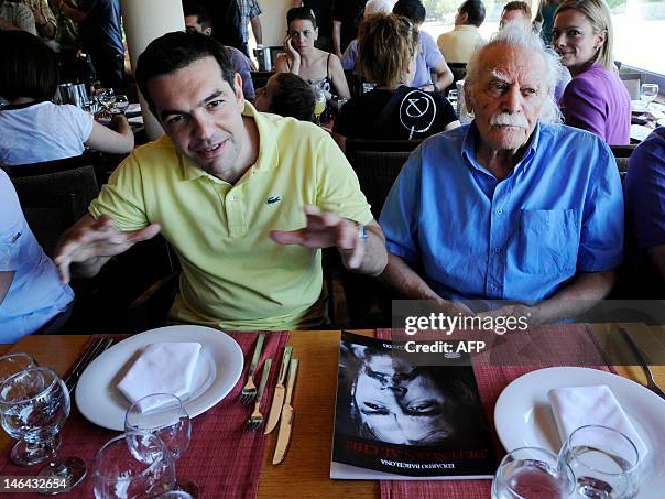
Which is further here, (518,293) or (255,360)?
(518,293)

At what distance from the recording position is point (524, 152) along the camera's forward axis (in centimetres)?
162

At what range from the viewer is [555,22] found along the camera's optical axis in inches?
107

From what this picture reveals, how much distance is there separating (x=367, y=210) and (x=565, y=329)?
0.64m

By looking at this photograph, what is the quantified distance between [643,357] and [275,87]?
2107 mm

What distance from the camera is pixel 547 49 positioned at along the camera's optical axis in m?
1.74

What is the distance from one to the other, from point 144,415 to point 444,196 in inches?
44.2

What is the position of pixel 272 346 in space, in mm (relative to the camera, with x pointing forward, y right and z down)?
(1200, -137, 221)

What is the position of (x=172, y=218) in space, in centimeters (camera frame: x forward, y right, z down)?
(152, -46, -9)

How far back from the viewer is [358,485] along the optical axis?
2.80 ft

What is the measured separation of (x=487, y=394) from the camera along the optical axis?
3.38 feet

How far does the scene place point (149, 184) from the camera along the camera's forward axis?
4.93 ft

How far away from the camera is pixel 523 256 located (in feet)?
5.29

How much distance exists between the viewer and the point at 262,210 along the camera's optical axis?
1519mm

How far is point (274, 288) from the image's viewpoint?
1.58 meters

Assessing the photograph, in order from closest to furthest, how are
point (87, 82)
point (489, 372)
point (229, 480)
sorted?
1. point (229, 480)
2. point (489, 372)
3. point (87, 82)

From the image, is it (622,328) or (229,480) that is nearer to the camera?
(229,480)

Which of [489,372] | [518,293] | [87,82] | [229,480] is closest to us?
[229,480]

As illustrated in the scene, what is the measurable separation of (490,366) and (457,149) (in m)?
0.81

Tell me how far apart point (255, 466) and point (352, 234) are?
59 cm

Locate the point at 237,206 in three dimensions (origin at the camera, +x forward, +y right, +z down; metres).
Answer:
(1.50, -0.27, -0.12)

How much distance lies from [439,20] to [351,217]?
721 cm

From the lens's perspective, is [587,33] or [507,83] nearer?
[507,83]
